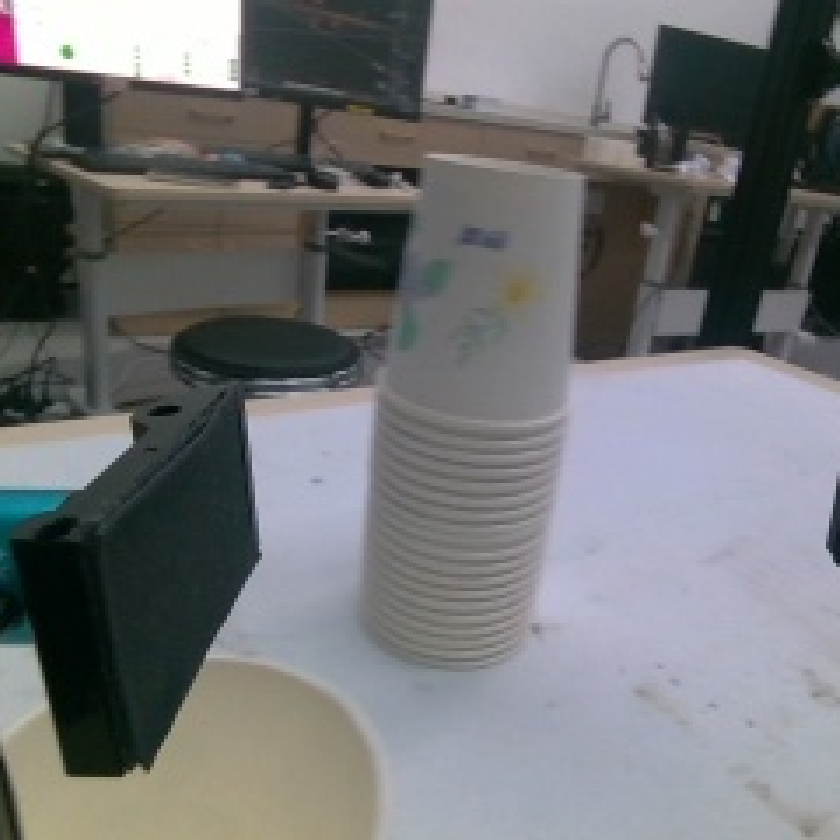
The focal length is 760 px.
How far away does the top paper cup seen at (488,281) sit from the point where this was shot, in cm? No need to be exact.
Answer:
24 cm
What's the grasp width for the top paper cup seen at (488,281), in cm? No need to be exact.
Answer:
6 cm
